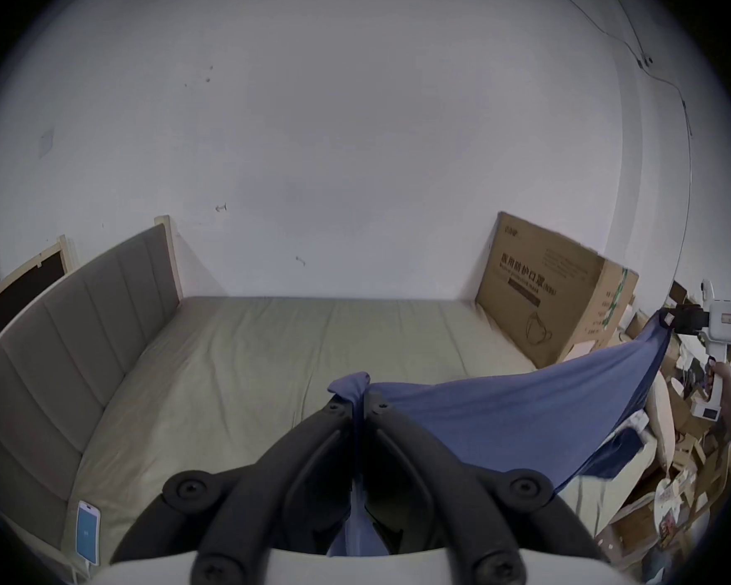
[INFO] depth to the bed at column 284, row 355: 69 cm.
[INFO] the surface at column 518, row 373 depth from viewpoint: 73 cm.
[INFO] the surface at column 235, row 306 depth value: 89 cm.
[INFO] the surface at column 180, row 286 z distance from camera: 87 cm.
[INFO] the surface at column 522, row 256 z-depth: 91 cm.
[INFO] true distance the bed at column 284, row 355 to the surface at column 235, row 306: 38 cm.
